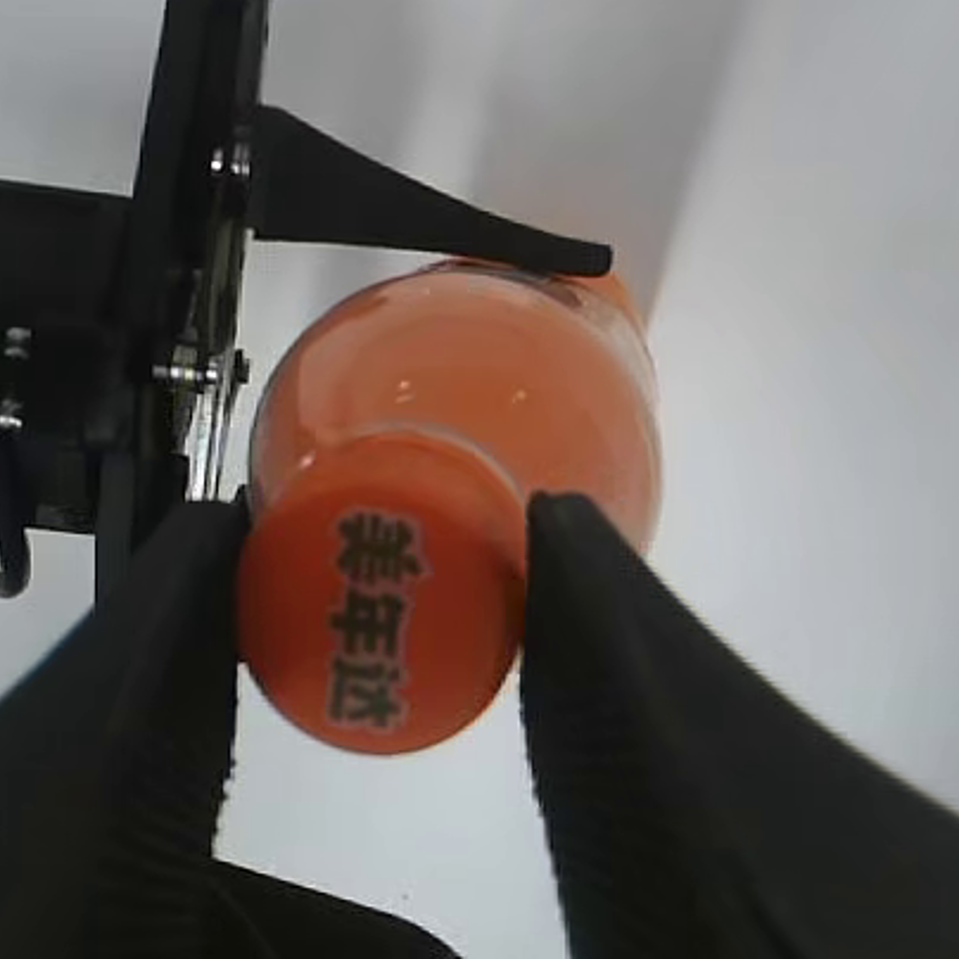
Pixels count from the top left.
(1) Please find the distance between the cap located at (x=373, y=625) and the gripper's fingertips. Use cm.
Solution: 0.6
